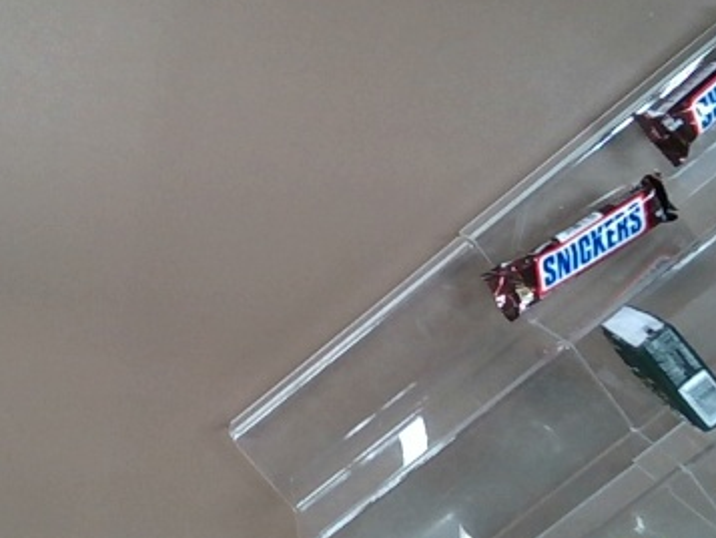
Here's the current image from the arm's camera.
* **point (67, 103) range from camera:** 22.4 inches
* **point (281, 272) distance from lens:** 23.8 inches
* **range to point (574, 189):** 24.2 inches
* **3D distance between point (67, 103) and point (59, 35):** 1.9 inches
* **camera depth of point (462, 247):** 23.8 inches
